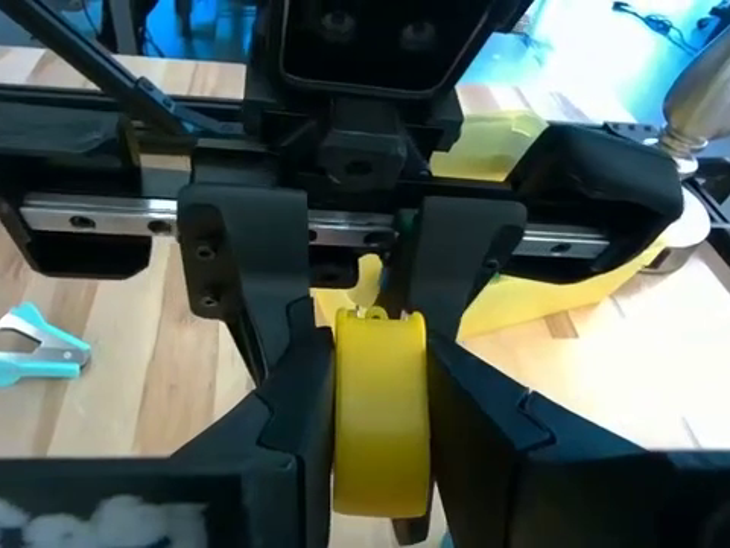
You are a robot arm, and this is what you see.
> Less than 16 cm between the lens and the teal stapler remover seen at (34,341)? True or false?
False
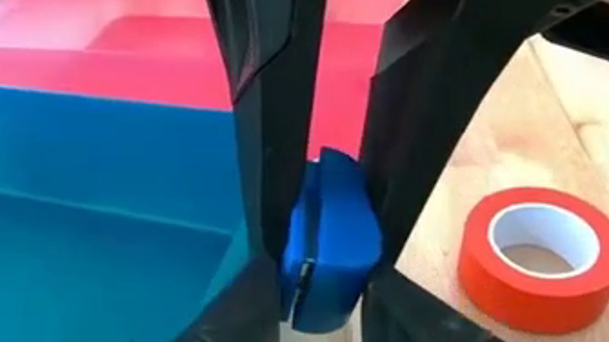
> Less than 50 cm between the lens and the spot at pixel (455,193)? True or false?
True
